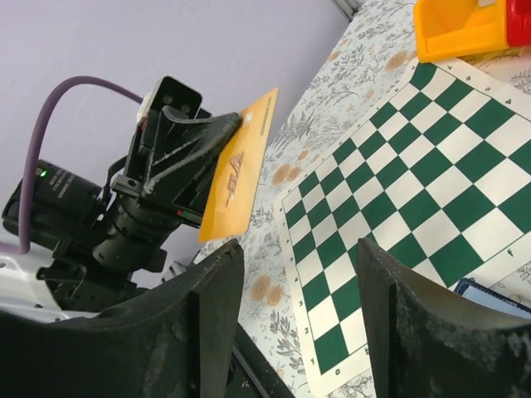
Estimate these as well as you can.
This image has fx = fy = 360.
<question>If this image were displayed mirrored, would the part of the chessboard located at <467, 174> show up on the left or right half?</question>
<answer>left</answer>
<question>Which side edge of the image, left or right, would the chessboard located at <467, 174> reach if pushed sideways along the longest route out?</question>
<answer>left</answer>
